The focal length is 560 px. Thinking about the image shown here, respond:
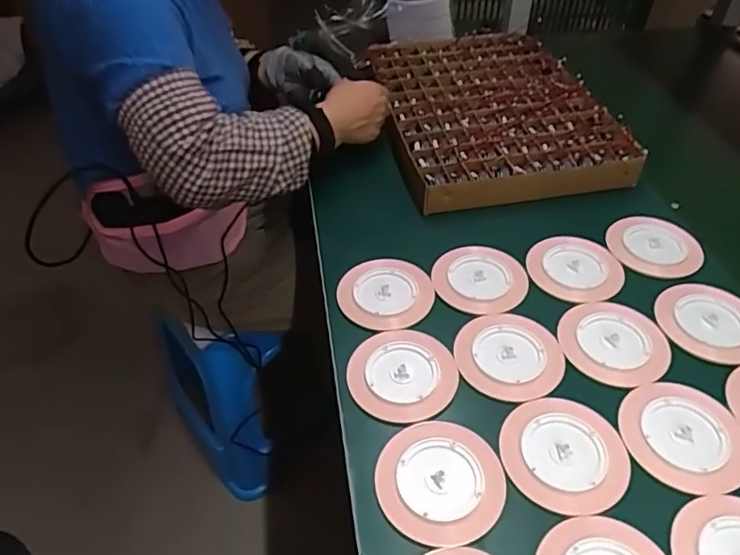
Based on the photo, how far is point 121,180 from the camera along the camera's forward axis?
0.758 metres

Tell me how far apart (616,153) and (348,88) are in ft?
1.161

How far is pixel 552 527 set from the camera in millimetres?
419

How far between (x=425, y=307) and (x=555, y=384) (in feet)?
0.488

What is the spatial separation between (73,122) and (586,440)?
0.705 meters

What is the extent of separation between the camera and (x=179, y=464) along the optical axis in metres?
1.374

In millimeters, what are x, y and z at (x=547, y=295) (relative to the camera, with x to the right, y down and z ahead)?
(188, 19, 591)

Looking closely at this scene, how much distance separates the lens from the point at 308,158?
0.669m

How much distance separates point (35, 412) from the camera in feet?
5.042

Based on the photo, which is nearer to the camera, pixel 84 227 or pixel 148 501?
pixel 84 227

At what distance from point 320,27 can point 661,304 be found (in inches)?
29.11

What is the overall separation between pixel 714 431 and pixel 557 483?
0.149 metres

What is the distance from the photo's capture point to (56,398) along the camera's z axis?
1.522 m

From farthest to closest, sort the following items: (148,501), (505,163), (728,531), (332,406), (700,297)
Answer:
(148,501) → (332,406) → (505,163) → (700,297) → (728,531)

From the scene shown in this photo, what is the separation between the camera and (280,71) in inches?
34.22

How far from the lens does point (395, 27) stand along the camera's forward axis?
0.968 m

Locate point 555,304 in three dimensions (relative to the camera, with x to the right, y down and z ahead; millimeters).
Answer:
(194, 28, 581)

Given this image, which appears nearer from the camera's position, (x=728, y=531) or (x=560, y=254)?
(x=728, y=531)

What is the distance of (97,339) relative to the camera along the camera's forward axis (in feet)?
4.809

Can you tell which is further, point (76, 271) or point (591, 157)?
point (76, 271)

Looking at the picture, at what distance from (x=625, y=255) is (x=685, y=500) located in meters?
0.287

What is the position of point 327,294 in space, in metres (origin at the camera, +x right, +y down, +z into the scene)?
(-0.047, 0.018, 0.610)

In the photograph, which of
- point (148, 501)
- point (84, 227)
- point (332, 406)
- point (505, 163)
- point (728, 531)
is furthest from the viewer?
point (148, 501)
